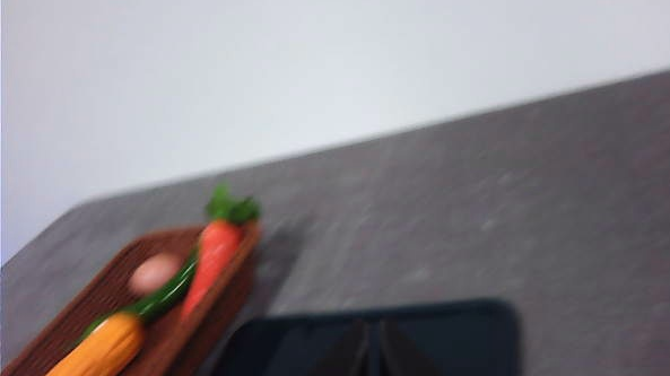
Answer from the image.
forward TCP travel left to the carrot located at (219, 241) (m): 0.356
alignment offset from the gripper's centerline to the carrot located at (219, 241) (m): left: 0.149 and down: 0.138
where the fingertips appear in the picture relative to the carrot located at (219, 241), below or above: below
